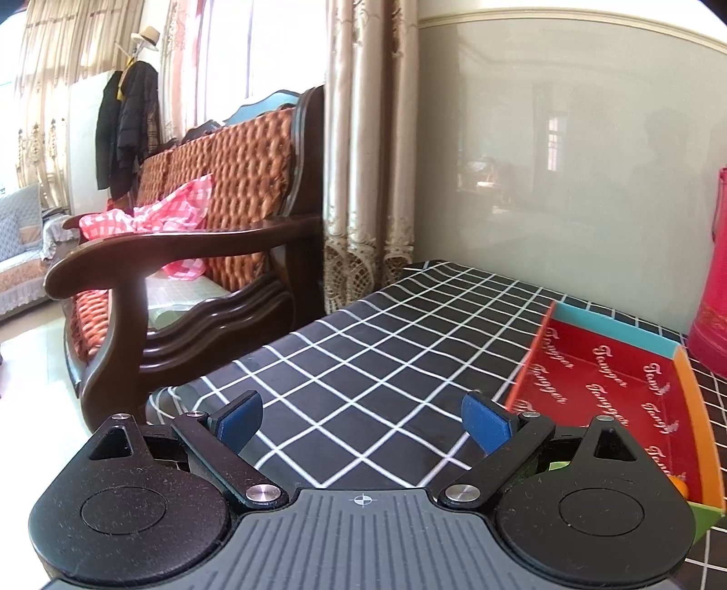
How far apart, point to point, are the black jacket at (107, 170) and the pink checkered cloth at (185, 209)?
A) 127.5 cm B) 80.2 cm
A
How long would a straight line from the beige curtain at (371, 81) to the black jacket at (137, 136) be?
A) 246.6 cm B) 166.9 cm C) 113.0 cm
B
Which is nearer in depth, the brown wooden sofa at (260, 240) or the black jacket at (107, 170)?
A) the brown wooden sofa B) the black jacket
A
